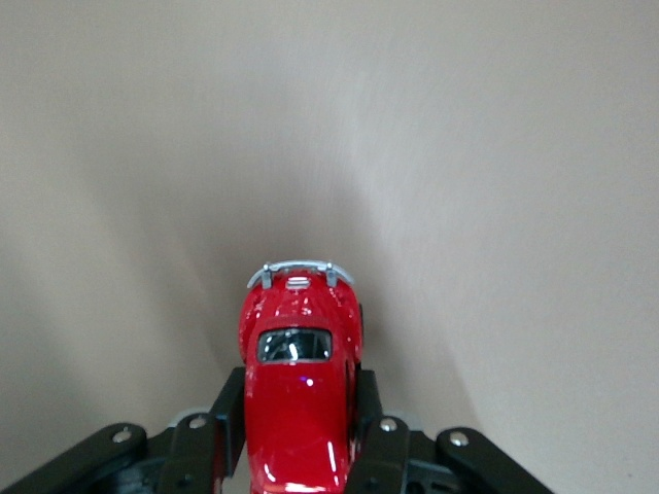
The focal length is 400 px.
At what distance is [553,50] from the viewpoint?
7.57 inches

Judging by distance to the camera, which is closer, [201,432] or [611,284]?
[201,432]

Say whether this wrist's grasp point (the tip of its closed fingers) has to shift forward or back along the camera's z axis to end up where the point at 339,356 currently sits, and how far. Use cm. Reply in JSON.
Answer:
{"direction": "back", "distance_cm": 3.0}

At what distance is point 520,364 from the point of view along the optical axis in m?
0.208

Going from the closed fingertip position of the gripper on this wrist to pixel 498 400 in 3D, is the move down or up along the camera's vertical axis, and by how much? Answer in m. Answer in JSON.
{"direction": "down", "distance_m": 0.021}

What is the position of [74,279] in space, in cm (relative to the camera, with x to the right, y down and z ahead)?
(-13.1, 1.6, 20.1)

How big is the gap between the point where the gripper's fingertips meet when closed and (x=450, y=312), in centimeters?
8.7

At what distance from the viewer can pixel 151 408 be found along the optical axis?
0.683 ft

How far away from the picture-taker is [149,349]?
205 millimetres

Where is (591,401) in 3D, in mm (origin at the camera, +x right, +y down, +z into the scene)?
(138, 82, 210)

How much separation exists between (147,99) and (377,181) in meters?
0.119

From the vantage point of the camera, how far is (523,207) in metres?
0.200

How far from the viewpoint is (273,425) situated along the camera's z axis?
0.127m

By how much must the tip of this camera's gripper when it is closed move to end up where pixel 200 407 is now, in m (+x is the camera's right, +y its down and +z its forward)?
(-0.058, 0.024, 0.044)

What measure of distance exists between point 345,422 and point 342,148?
4.92 inches

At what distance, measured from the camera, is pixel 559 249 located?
0.662 feet

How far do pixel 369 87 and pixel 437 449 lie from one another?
15.9cm

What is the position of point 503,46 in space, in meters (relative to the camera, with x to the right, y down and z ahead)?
(0.083, -0.098, 0.192)

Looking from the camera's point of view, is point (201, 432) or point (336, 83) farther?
point (336, 83)

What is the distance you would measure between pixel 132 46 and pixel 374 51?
4.60 inches

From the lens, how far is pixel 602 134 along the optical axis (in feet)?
0.644

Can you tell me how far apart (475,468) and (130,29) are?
8.93 inches

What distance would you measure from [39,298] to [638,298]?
0.309m

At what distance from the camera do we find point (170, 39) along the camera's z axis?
0.625ft
